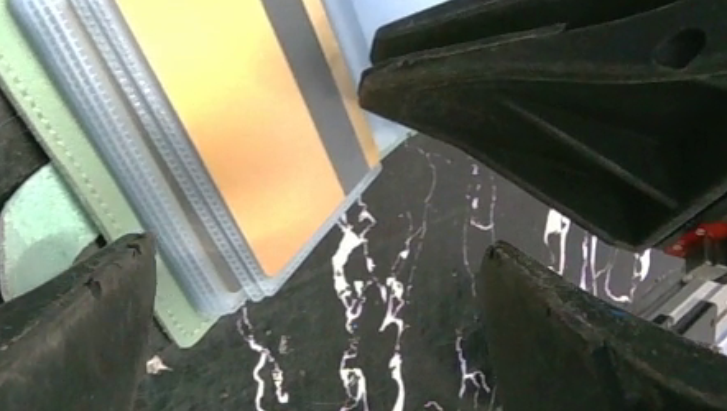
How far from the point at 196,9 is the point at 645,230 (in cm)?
11.7

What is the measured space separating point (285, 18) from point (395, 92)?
0.03 m

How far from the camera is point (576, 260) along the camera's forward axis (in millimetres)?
363

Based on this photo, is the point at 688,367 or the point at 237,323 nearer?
the point at 688,367

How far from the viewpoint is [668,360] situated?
8.7 cm

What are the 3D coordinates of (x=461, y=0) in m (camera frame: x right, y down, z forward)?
(0.023, -0.050, 0.171)

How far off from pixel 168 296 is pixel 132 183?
0.113ft

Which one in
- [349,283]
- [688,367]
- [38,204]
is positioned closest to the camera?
[688,367]

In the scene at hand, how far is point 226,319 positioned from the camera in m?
0.20

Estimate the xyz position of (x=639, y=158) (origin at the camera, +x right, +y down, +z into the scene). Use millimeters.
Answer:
(62, -11, 163)

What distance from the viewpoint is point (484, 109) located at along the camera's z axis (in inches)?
6.69

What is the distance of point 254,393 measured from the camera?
0.21 m

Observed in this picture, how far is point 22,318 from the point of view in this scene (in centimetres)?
9.7

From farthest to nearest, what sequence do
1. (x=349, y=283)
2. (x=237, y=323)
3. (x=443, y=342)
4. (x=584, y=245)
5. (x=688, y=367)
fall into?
(x=584, y=245)
(x=443, y=342)
(x=349, y=283)
(x=237, y=323)
(x=688, y=367)

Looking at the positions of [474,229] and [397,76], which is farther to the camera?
[474,229]

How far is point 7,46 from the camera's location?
0.459 ft

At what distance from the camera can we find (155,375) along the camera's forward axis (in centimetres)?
18.7

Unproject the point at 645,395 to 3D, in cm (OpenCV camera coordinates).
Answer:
(3.0, 2.0, 7.7)

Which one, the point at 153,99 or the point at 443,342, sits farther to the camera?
the point at 443,342

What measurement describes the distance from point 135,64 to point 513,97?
8.5cm

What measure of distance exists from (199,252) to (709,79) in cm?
11.7

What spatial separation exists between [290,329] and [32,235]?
9.1cm

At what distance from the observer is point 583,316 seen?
103mm
